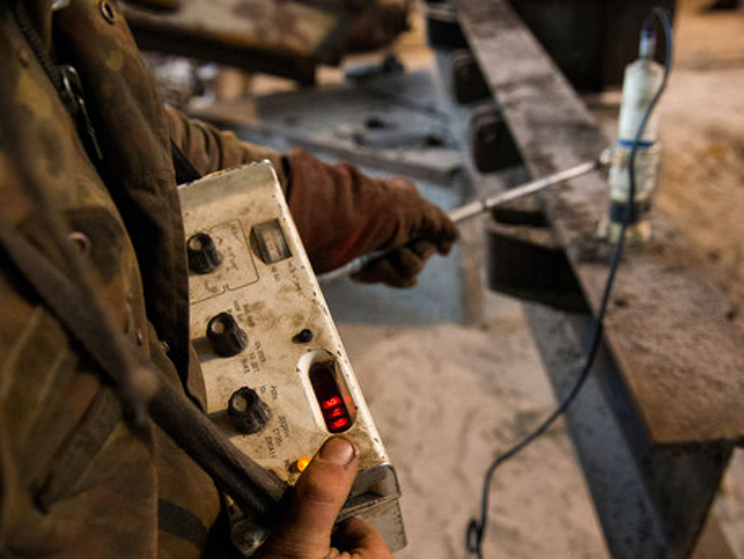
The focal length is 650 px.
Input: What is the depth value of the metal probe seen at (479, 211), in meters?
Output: 0.884 meters
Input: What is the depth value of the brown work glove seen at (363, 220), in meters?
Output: 0.774 meters
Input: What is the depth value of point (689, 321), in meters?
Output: 0.728 meters
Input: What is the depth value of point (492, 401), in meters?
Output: 1.281 meters
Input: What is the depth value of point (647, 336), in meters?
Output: 0.713 meters
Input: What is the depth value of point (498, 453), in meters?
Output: 1.167 meters
